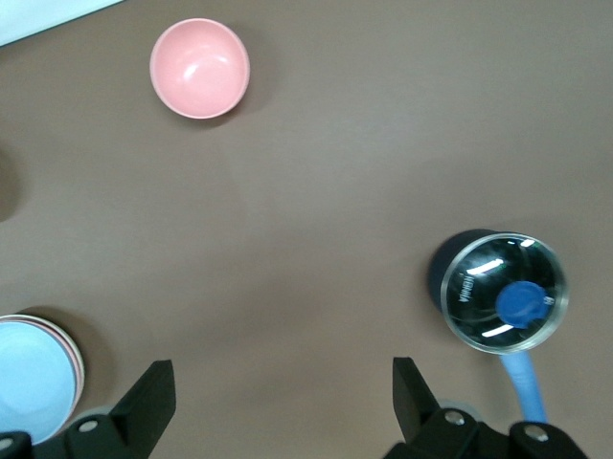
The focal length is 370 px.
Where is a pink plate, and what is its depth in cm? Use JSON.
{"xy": [198, 66], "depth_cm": 55.5}
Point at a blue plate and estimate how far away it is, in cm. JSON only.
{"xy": [36, 372], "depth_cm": 59.4}
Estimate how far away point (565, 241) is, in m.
0.582
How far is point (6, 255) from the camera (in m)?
0.606
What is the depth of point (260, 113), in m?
0.569
